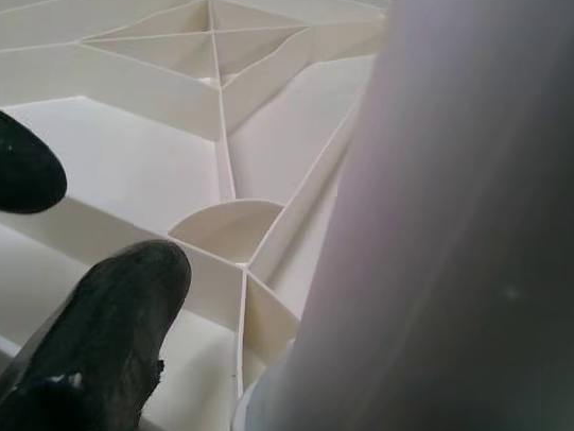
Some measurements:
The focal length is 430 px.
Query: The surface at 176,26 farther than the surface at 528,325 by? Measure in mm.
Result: Around 265 mm
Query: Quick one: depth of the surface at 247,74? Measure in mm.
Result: Around 238 mm
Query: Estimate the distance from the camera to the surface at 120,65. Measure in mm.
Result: Around 214 mm
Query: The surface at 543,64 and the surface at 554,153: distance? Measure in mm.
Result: Around 22 mm
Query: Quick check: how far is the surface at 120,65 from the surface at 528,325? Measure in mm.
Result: Around 215 mm
